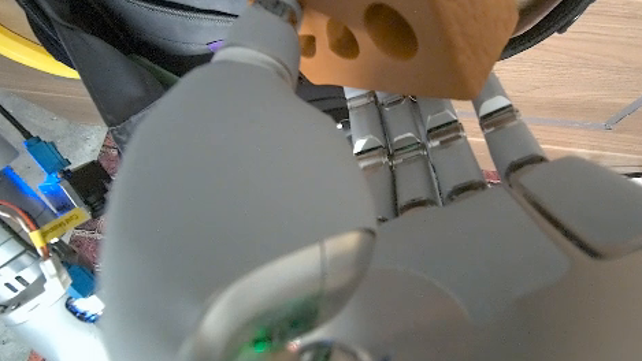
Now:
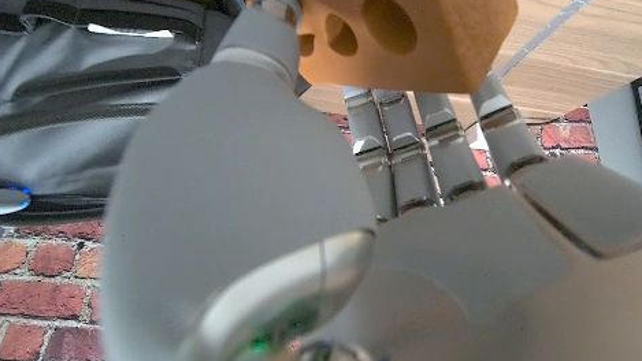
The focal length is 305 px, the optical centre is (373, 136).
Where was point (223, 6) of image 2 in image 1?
hidden
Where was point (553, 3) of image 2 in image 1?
out of view
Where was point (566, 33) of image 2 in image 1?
out of view
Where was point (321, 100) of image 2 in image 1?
hidden
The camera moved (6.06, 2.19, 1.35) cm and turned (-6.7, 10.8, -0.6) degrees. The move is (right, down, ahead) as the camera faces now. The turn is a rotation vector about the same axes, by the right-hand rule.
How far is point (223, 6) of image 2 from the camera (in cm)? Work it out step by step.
In image 1: hidden, so can't triangulate
Depth ≈ 31.2 cm
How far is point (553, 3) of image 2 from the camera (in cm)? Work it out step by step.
In image 1: out of view, so can't triangulate
Depth ≈ 36.3 cm
